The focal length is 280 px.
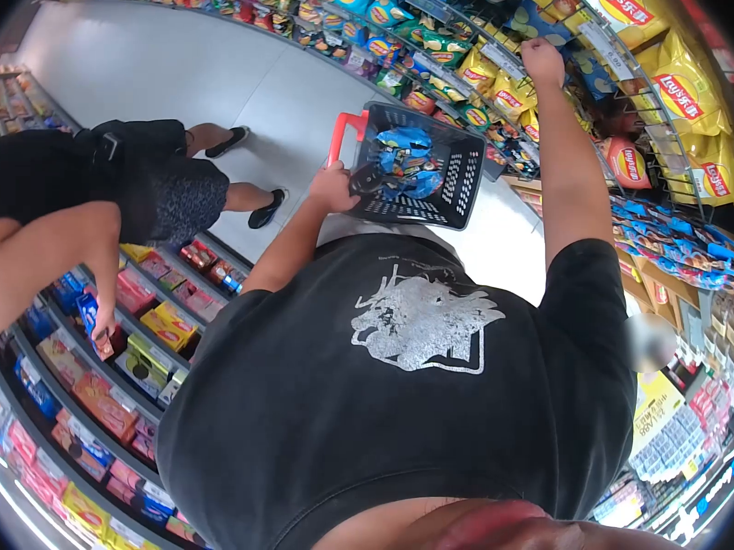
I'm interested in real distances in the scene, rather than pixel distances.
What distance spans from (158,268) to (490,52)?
5.050 ft

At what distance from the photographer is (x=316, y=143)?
1.281 m

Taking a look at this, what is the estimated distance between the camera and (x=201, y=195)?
2.471 feet

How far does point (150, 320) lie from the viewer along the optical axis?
86.8cm

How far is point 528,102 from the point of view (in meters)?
0.515

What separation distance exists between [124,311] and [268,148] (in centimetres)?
106.1

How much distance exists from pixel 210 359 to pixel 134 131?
0.716m

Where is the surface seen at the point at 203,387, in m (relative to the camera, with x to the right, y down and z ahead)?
(-0.140, 0.097, 0.198)

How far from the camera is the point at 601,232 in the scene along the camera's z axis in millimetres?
240

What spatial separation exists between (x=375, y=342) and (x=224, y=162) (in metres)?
1.586

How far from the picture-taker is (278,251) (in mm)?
448

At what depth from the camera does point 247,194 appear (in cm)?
114.5

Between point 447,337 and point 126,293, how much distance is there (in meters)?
1.181

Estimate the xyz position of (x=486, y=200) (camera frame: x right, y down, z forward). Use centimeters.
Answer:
(78.2, -48.2, 168.4)

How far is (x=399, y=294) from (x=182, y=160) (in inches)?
29.88

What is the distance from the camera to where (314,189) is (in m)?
0.595

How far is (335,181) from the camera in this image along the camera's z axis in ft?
2.017

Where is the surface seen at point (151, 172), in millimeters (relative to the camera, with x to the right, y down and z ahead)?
(-539, -258, 517)
